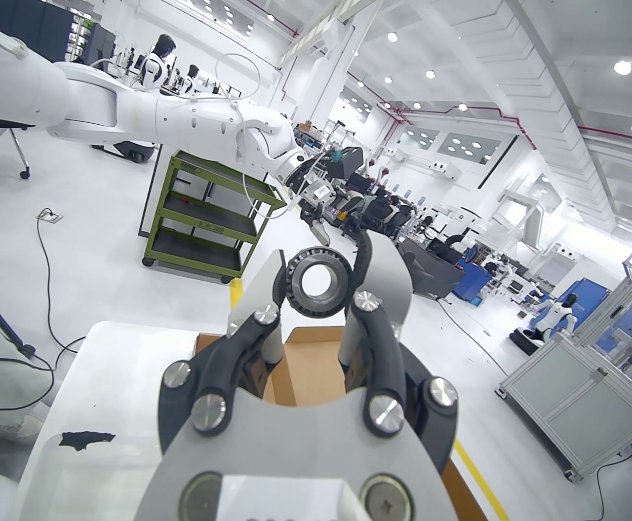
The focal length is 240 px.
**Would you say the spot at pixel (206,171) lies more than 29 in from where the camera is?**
yes

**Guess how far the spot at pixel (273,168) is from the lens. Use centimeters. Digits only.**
45.1

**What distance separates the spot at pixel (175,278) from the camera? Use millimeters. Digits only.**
1540

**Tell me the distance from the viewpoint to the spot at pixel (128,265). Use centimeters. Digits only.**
143.9

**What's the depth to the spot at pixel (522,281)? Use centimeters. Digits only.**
475.0

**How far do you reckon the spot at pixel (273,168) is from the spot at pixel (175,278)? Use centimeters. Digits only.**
140.4

